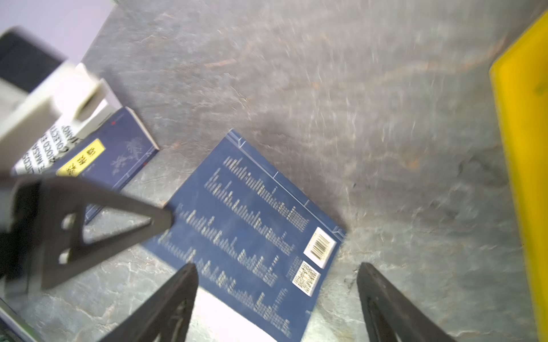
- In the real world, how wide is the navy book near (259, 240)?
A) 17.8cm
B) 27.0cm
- A
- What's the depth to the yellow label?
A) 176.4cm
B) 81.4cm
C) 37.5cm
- C
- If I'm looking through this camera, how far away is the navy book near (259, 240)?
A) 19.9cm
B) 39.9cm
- A
